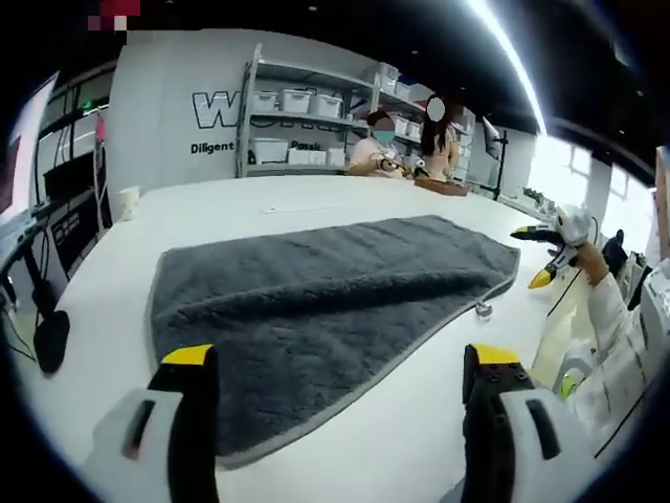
Between the spot at (362, 240) and the spot at (344, 153), the one that lies farther from the camera is the spot at (344, 153).
The estimated depth of the spot at (504, 144) from the camera is 1.55 m.
Compared with the spot at (398, 309), the spot at (285, 152) is farther from the lens by 2.04 m.
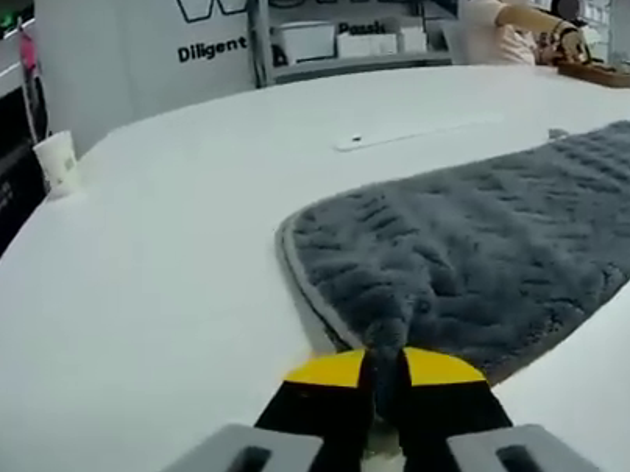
Between the spot at (479, 36) and the spot at (122, 211), the one that lies farther from the camera is the spot at (479, 36).
The estimated depth of the spot at (420, 248) from the camera is 0.18 m.
Compared with the spot at (364, 298), the spot at (527, 220) is farther from the lens by 0.04 m.
